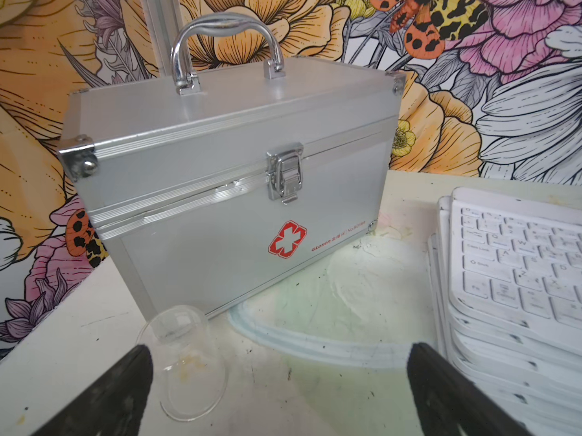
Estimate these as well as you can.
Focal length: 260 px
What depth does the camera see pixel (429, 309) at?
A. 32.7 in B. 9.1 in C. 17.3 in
B
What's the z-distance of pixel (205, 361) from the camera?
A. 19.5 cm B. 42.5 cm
A
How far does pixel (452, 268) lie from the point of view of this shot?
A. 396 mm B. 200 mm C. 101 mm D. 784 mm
B
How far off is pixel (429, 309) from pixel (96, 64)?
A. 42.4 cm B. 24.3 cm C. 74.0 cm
A
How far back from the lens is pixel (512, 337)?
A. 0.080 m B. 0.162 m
B
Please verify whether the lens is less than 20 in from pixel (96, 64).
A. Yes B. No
A
